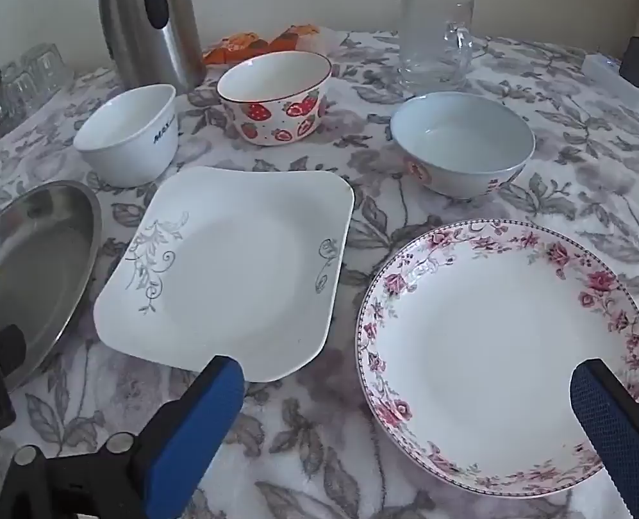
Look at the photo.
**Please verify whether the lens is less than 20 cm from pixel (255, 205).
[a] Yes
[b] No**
b

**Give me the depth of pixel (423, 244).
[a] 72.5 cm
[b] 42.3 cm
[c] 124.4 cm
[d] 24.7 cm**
d

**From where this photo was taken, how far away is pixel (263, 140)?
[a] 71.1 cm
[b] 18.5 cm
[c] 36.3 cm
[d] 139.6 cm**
c

